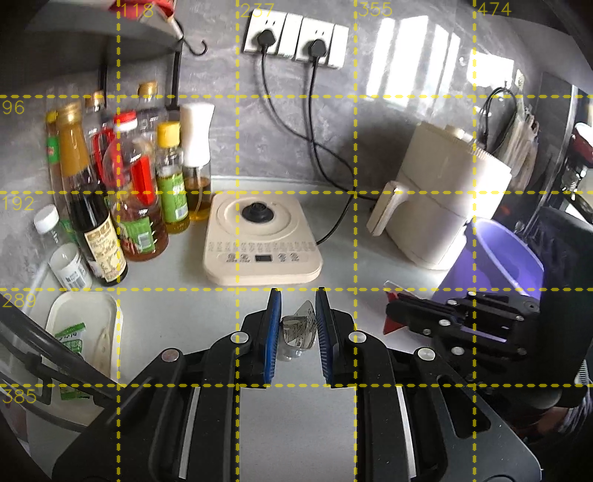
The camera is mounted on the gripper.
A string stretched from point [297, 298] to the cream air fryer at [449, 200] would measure 29.2 cm.
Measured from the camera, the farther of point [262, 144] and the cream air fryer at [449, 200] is point [262, 144].
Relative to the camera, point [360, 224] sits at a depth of 48.4 cm.
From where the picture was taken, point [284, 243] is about 35.1 cm away.
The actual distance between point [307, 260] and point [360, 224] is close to 20.8 cm.
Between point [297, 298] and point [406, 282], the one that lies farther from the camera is point [406, 282].
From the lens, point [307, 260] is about 32.9 cm away.
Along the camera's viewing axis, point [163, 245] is 31.9 cm out.
